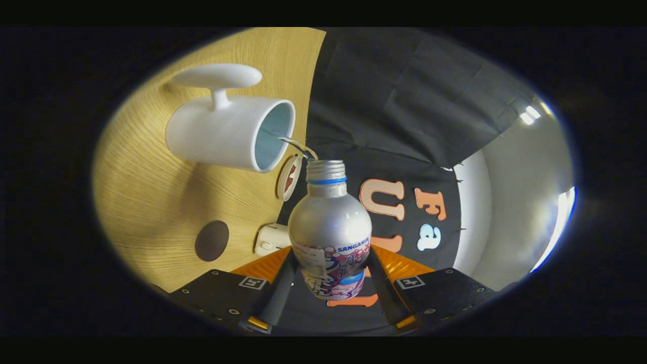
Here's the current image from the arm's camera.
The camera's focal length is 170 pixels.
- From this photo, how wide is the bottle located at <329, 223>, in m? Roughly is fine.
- Around 0.06 m.
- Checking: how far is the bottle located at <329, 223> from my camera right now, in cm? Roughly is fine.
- Around 10 cm.
